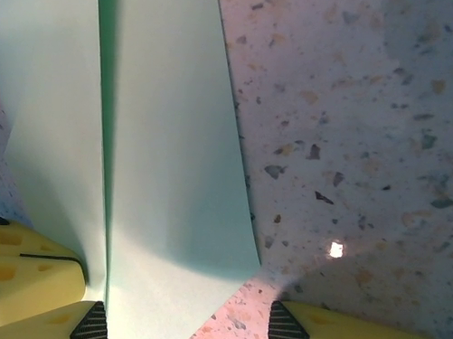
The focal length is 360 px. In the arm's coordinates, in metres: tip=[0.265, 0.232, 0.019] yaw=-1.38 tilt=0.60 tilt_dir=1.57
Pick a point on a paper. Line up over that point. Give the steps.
Paper: pixel (180, 241)
Where the gripper would land: (213, 292)
Error right in the picture ≈ -0.012 m
Error up in the picture ≈ 0.013 m
Picture right, in the arm's axes = (cos(yaw), sin(yaw)) = (cos(-1.38), sin(-1.38)) = (0.190, -0.982)
Picture up, in the arm's axes = (-sin(yaw), cos(yaw)) = (0.982, 0.190)
Move = error right * picture right + error up * picture up = -0.012 * (0.190, -0.982) + 0.013 * (0.982, 0.190) = (0.010, 0.014) m
Goal = tip + move = (0.265, 0.232) + (0.010, 0.014) = (0.275, 0.246) m
Distance to move = sqrt(0.010^2 + 0.014^2) = 0.017 m
Lined up before moving (within 0.02 m)? 0.017 < 0.02, so yes
